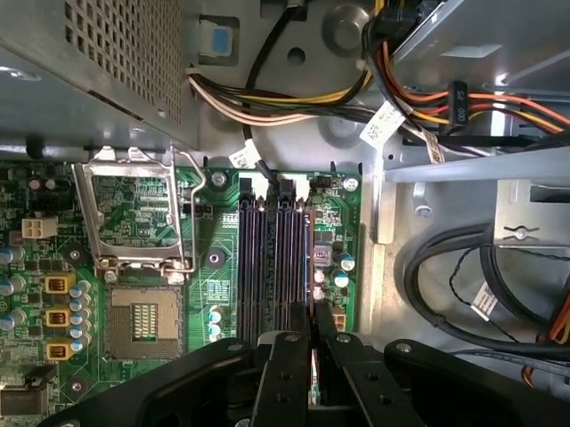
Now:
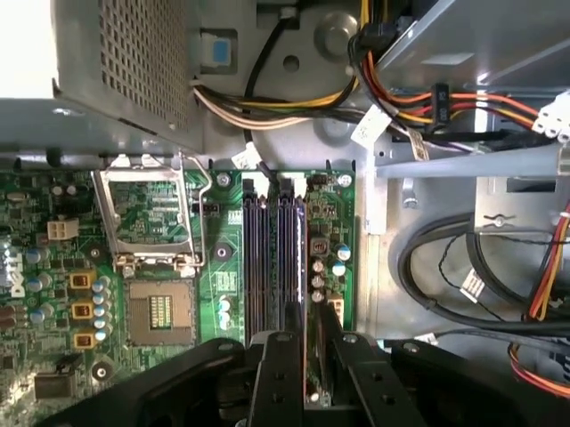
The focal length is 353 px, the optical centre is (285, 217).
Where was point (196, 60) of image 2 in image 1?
[193, 47]
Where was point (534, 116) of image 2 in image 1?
[556, 120]
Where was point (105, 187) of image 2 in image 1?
[87, 181]
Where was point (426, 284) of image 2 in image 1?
[433, 299]
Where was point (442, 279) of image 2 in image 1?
[451, 294]
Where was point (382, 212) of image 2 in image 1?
[389, 220]
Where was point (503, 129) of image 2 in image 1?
[522, 135]
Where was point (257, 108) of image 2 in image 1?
[259, 102]
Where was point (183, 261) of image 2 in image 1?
[172, 266]
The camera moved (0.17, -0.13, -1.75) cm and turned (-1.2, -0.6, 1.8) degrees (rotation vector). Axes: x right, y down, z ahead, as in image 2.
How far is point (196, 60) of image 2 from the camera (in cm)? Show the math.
In image 1: (193, 47)
Lens distortion: small
Corrected for the turn = (193, 47) rotated by (1.2, 0.6, -1.8) degrees = (191, 41)
Disparity in y = 41 - 60 = -19 px
Pixels from centre = 41 - 217 = -176 px
Depth = (focal length * move down - pixels from centre * move ahead) / disparity = (353 * (-0.13) - (-176) * (-1.75)) / (-19) = (-45.89 - 308) / (-19) = -353.89 / (-19) = 18.6 cm
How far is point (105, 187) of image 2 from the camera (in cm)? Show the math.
In image 1: (87, 181)
Lens distortion: small
Corrected for the turn = (87, 181) rotated by (1.2, 0.6, -1.8) degrees = (90, 180)
Disparity in x = 90 - 105 = -15 px
Pixels from centre = 90 - 285 = -195 px
Depth = (focal length * move right - pixels from centre * move ahead) / disparity = (353 * 0.17 - (-195) * (-1.75)) / (-15) = (60.01 - 341.25) / (-15) = -281.24 / (-15) = 18.7 cm
